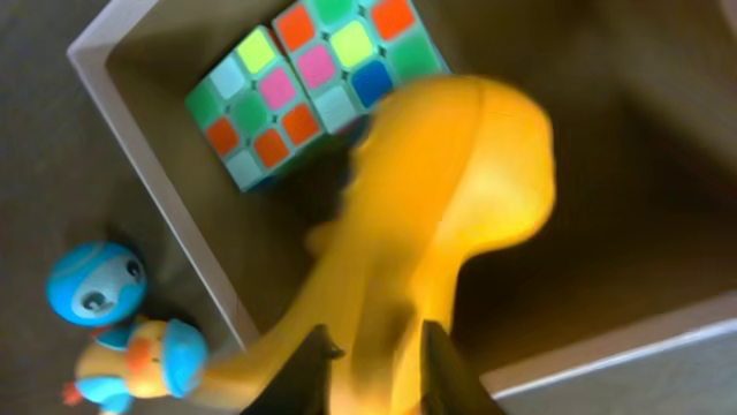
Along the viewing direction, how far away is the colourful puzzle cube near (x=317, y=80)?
Roughly 16.5 cm from the viewpoint.
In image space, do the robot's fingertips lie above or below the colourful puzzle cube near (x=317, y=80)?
In the 2D image, the robot's fingertips are below the colourful puzzle cube near (x=317, y=80).
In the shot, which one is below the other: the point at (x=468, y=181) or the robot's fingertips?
In the shot, the robot's fingertips are below the point at (x=468, y=181).
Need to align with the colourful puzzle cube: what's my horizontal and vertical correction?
Shift it 2.2 cm to the left and 5.3 cm up.
